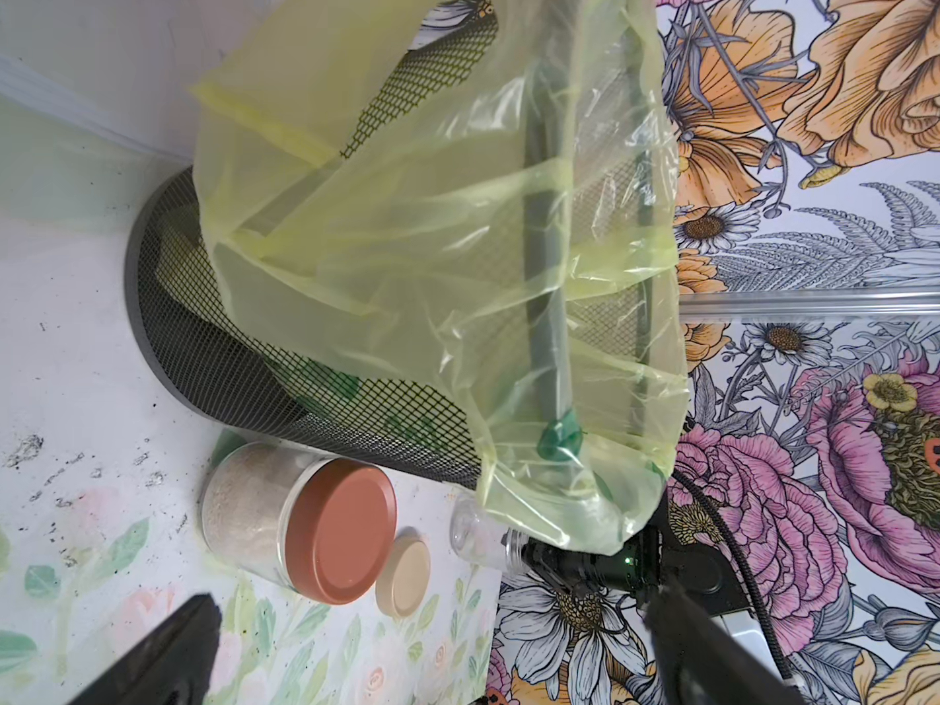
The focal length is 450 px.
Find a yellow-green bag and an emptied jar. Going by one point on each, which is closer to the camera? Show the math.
Yellow-green bag: at (461, 259), depth: about 11.6 cm
Emptied jar: at (298, 512), depth: about 26.3 cm
Comparison: 11.6 < 26.3
Closer: yellow-green bag
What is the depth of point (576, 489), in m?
0.127
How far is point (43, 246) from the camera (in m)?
0.232
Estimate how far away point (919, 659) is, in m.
0.591
